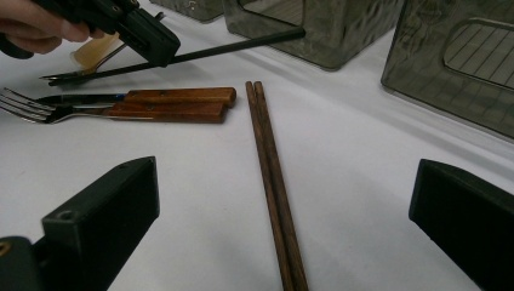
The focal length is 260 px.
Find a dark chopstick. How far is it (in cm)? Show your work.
Location: (283, 226)
Edges: (264, 188), (284, 184)
Size in pixels = √((284 − 264)² + (188 − 184)²) = 20 px
True size ≈ 1.2 cm
Depth = focal length × true size ÷ size in pixels = 260 × 1.2 ÷ 20 = 15.6 cm
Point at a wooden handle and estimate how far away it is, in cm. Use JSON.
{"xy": [222, 93], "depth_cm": 20.7}
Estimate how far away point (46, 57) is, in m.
0.317
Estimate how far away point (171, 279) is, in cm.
13.2
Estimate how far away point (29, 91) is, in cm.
26.8
